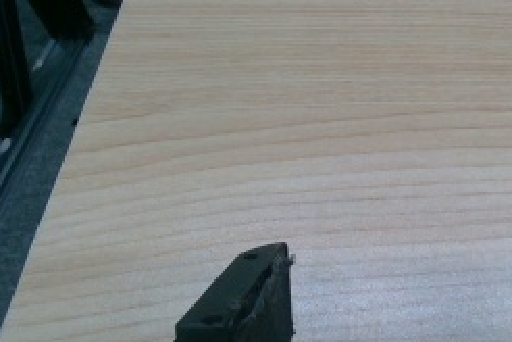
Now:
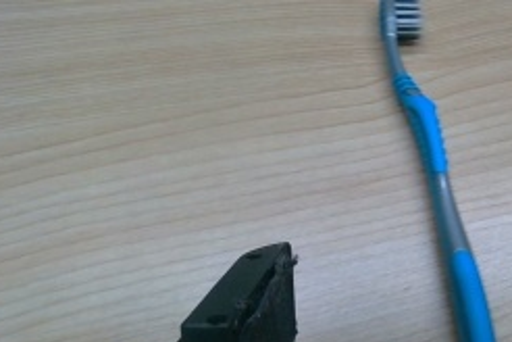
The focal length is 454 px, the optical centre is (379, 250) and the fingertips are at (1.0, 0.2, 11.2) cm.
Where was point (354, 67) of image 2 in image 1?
out of view
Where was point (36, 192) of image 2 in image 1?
[223, 179]
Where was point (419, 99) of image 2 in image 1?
out of view
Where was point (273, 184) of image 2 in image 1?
[480, 203]
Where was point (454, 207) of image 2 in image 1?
out of view
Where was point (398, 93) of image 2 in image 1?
out of view
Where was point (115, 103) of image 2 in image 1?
[304, 95]
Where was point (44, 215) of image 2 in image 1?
[231, 205]
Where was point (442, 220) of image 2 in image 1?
out of view
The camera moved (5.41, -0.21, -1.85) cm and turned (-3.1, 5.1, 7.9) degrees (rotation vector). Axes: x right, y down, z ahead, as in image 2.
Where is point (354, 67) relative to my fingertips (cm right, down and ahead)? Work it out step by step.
Same point in image 1: out of view, so can't triangulate
Depth by eye ≈ 19.2 cm
Right of the camera = (x - centre x) * depth / focal length = (354 - 379) * 19.2 / 454 = -1.1 cm
Down from the camera = (y - centre y) * depth / focal length = (67 - 250) * 19.2 / 454 = -7.7 cm
From the fingertips = (right, down, depth) - fingertips = (-1.1, -7.7, 19.2) - (1.0, 0.2, 11.2) = (-2.1, -7.9, 8.0) cm
Would the fingertips close on that exact spot? no
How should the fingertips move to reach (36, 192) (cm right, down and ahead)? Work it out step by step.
Same point in image 1: (223, 179)
Lens distortion: small
With the camera's turn undone = (223, 179) rotated by (3.1, -5.1, -7.9) degrees = (164, 177)
Parallax in x = 164 - 36 = 128 px
Pixels from centre = 164 - 379 = -215 px
Depth = (focal length * move right - pixels from centre * move ahead) / parallax = (454 * 5.41 - (-215) * (-1.85)) / 128 = (2456.14 - 397.75) / 128 = 2058.39 / 128 = 16.1 cm
Right of the camera = (x - centre x) * depth / focal length = (36 - 379) * 16.1 / 454 = -12.2 cm
Down from the camera = (y - centre y) * depth / focal length = (192 - 250) * 16.1 / 454 = -2.1 cm
From the fingertips = (right, down, depth) - fingertips = (-12.2, -2.1, 16.1) - (1.0, 0.2, 11.2) = (-13.2, -2.3, 4.9) cm
Would the fingertips close on that exact spot? no
